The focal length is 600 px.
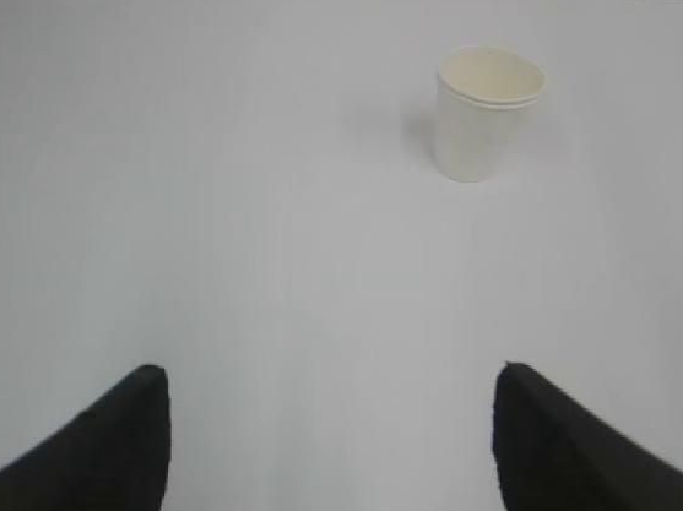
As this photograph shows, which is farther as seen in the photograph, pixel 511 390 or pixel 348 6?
pixel 348 6

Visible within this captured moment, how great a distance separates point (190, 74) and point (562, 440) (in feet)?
1.730

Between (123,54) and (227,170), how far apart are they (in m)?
0.186

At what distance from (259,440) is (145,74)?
14.23 inches

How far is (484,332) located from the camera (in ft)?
1.314

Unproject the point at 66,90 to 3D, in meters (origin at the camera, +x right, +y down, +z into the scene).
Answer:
(-0.241, -0.145, 0.524)

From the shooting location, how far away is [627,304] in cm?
42.2

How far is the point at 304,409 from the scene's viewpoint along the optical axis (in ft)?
1.172

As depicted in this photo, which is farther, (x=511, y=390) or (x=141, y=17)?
(x=141, y=17)

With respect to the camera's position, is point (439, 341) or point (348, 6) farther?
point (348, 6)

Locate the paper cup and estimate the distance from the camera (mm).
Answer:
(487, 113), 434 mm

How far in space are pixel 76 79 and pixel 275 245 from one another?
10.31 inches

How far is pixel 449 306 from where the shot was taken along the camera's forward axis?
41.1 centimetres

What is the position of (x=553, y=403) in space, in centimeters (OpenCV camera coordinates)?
(3.4, 2.4, 9.8)

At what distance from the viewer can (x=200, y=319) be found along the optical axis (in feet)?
1.280

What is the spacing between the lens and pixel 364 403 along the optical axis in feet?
1.189

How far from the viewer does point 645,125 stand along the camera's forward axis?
54.4cm

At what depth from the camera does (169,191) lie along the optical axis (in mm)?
458
